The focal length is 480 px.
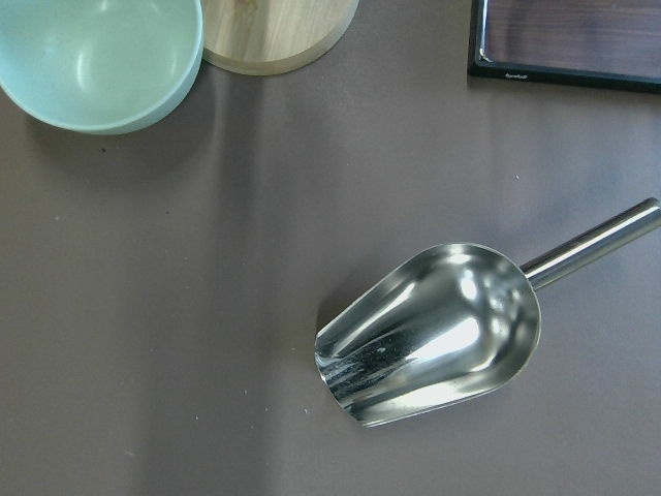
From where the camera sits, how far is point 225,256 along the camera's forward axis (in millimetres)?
339

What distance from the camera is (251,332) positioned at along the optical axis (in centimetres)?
33.5

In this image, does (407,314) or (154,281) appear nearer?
(407,314)

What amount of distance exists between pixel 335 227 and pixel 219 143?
104 millimetres

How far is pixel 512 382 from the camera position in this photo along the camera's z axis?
1.102 feet

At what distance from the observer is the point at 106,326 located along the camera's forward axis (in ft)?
1.094

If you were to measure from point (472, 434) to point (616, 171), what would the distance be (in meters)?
0.217

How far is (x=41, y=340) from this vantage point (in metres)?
0.332

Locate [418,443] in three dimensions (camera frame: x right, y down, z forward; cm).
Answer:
(6.0, 13.7, 33.1)

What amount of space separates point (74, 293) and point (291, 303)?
0.152m

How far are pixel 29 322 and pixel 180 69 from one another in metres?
0.205

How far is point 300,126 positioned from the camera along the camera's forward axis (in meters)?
0.348

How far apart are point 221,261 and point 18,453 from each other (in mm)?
190

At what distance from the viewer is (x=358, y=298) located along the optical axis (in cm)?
33.9

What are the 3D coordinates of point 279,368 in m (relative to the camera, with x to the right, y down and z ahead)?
(-0.037, 0.085, 0.333)

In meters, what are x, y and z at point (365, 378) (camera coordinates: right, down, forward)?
(0.022, 0.089, 0.320)

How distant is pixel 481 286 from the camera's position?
1.020ft

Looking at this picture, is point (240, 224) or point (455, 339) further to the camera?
point (240, 224)

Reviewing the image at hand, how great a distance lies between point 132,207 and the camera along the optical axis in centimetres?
34.1

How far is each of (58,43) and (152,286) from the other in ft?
0.592
